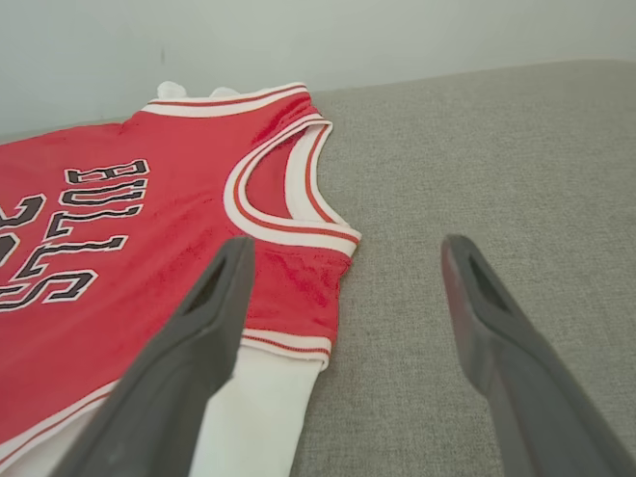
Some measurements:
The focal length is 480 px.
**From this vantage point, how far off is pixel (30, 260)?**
Approximately 29.9cm.

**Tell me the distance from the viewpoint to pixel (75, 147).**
Approximately 40.6cm.

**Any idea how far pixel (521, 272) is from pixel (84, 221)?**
Straight line: 26.8cm.

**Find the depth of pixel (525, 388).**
7.3cm.

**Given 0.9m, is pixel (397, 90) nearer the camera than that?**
yes

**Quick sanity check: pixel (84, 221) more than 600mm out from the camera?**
no

